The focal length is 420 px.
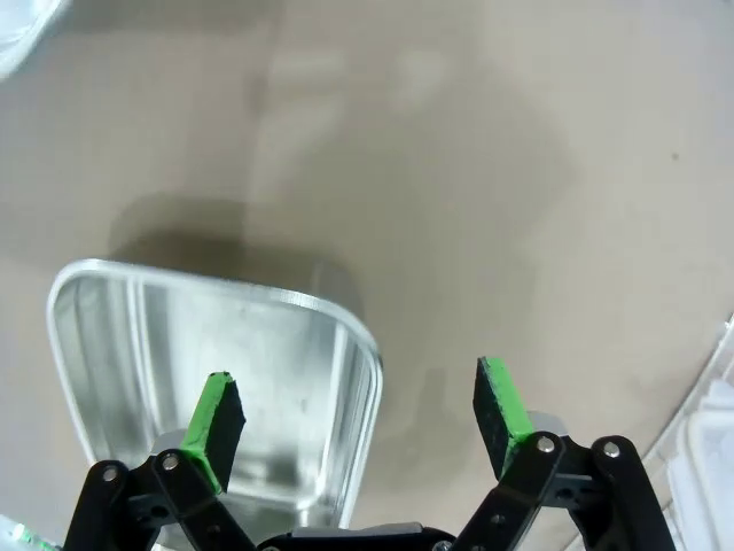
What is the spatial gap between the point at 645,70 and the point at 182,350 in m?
0.247

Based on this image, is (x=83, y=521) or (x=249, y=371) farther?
(x=249, y=371)

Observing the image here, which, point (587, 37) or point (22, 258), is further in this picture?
point (22, 258)

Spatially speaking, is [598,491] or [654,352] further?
[654,352]

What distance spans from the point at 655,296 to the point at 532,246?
80mm

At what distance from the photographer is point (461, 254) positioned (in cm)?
16.9

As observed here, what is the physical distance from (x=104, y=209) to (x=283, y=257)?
0.285 ft

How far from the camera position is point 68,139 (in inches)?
5.76

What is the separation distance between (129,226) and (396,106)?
0.407 feet

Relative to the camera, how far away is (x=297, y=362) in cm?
18.5

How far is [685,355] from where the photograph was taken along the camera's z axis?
0.194 meters

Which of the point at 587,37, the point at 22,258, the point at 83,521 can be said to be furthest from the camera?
the point at 22,258

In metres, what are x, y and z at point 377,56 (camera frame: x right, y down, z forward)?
(0.003, -0.083, 0.139)

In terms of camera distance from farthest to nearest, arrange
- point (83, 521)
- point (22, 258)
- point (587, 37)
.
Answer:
point (22, 258), point (587, 37), point (83, 521)

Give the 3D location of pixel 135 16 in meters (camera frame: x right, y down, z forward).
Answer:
(-0.097, -0.109, 0.128)

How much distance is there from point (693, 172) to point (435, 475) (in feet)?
0.696

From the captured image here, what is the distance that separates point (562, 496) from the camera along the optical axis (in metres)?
0.086

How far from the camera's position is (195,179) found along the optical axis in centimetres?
15.5

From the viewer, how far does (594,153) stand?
15.3 centimetres

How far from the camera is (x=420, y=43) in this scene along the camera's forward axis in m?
0.137

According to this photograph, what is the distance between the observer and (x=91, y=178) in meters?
0.154

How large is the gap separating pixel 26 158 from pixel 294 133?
139 mm

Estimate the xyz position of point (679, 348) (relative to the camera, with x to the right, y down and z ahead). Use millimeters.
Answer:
(177, 38, 192)
